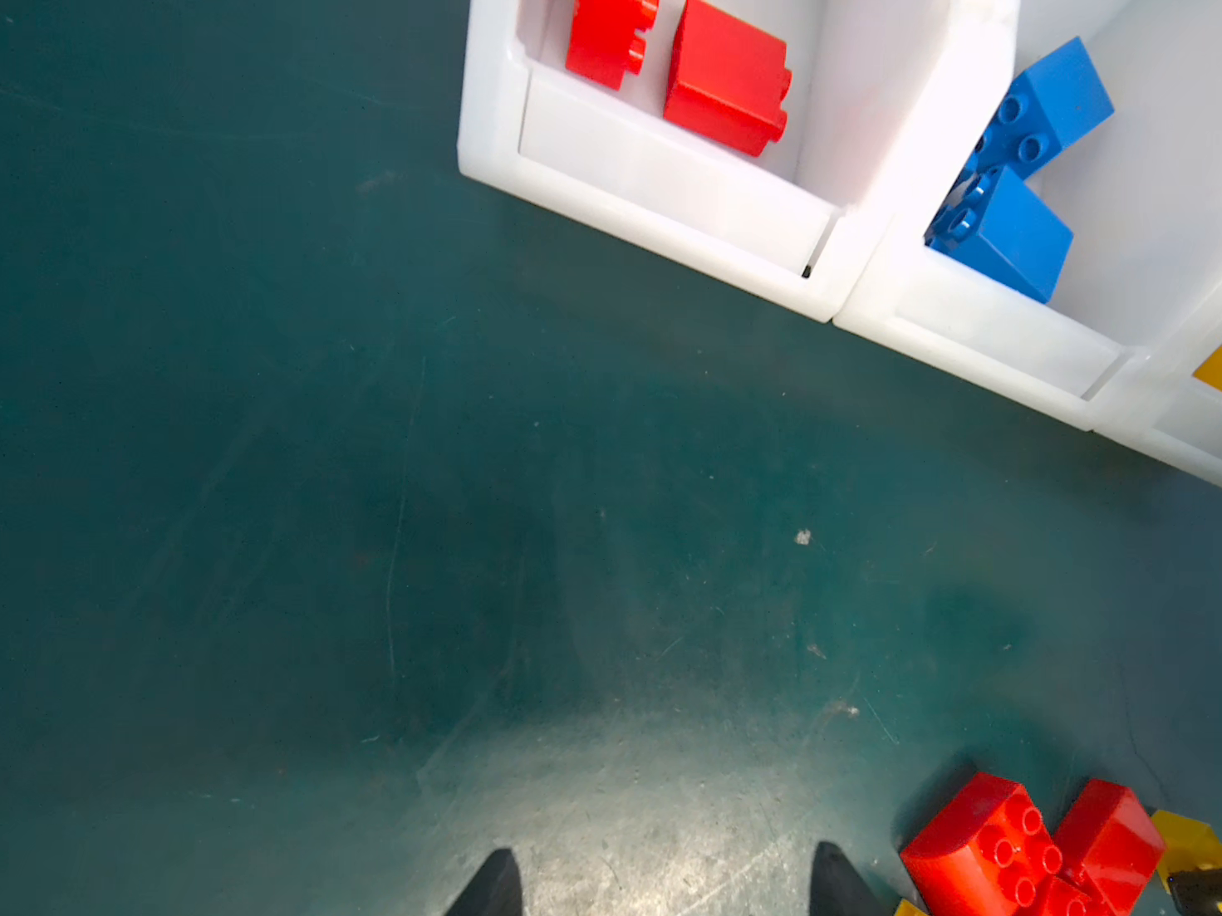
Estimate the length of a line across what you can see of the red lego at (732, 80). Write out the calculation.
True size ≈ 4.0 cm
Opposite edges: (672, 55), (781, 101)
Size in the image = √((781 - 672)² + (101 - 55)²) = 118 px
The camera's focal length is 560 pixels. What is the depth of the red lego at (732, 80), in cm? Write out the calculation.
Distance from the camera = focal length × true size / size in the image = 560 × 4.0 / 118 = 19.0 cm
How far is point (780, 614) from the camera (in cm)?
19.7
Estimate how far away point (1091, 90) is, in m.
0.22
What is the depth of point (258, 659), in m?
0.15
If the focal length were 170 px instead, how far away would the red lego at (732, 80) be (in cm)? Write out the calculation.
Distance from the camera = focal length × true size / size in the image = 170 × 4.0 / 118 = 5.8 cm
